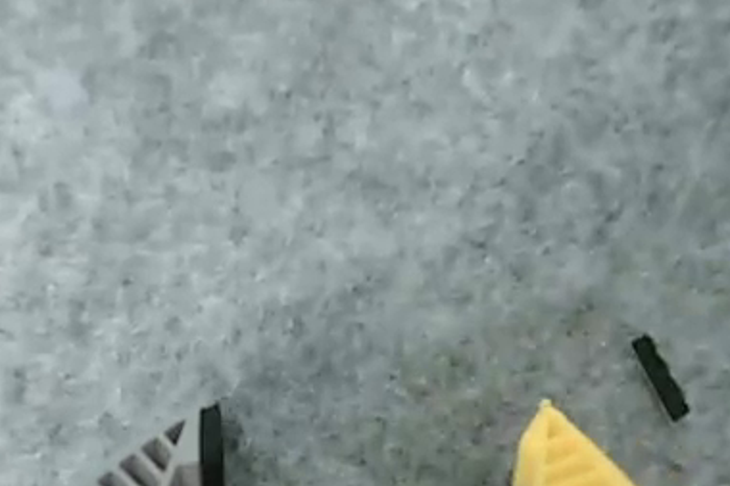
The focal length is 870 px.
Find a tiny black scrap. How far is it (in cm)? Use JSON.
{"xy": [652, 364], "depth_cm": 12.0}
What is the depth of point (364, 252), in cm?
11.8
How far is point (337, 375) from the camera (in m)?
0.121
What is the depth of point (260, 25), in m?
0.114
